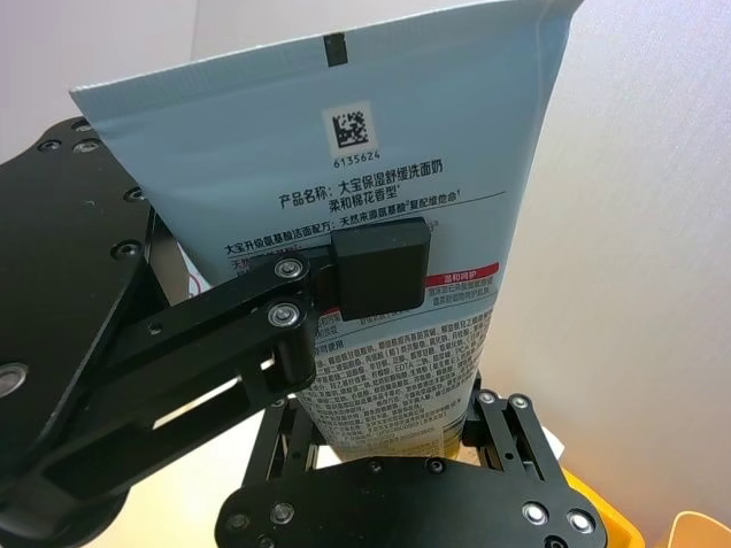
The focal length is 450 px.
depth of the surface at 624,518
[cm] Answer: 37.0
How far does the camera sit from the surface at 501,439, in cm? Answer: 13.5
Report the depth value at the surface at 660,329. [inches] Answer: 13.2
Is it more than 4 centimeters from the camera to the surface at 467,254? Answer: Yes
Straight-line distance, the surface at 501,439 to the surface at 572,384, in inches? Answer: 11.4
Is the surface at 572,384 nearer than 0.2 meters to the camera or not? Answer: No
